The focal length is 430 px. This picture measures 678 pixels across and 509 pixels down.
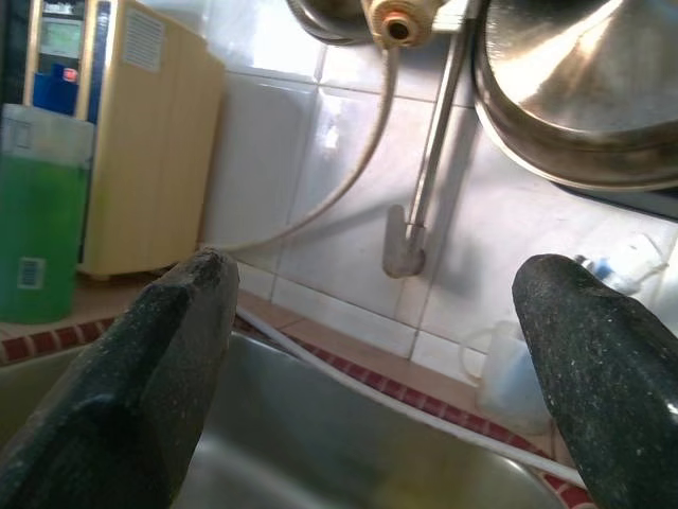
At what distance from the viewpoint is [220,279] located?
85mm

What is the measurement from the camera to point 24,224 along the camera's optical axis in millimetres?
333

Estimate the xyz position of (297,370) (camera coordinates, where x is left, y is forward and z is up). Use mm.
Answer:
(43, 426, -121)

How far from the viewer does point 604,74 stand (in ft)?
1.05

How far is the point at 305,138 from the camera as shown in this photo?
1.697ft

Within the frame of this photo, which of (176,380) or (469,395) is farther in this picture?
(469,395)

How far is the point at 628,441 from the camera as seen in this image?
6.3cm

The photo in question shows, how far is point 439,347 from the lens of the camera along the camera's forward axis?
1.508 ft

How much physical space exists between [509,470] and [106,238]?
0.42 metres

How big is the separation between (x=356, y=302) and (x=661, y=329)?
1.430 ft

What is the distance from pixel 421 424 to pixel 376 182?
0.833 feet

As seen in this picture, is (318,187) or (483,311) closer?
(483,311)

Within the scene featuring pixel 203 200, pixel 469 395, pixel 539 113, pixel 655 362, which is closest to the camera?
pixel 655 362

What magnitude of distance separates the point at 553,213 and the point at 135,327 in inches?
16.46

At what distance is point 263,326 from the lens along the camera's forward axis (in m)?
0.46

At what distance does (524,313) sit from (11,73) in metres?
0.59

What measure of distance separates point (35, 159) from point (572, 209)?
0.46 metres

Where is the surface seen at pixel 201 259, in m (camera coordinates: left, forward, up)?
(0.029, 0.088, -0.002)

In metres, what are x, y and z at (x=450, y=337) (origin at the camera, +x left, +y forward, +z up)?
(-0.117, 0.454, -0.095)

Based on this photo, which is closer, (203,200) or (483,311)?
(483,311)

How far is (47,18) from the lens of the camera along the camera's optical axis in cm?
43.0

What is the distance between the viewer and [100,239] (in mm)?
421

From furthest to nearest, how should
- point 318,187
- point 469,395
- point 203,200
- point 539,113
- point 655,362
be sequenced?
point 203,200 > point 318,187 > point 469,395 > point 539,113 > point 655,362
